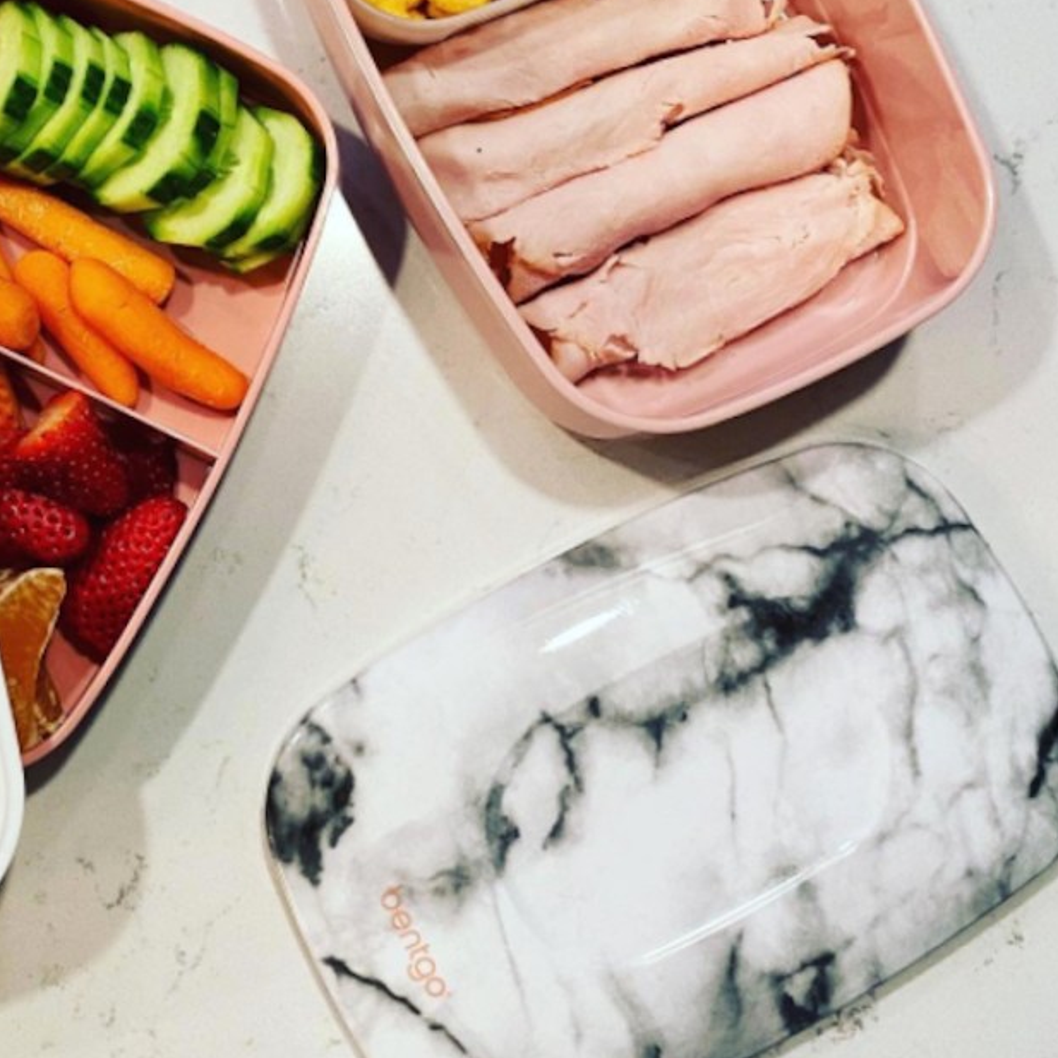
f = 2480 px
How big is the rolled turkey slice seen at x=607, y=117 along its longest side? 8.9 cm
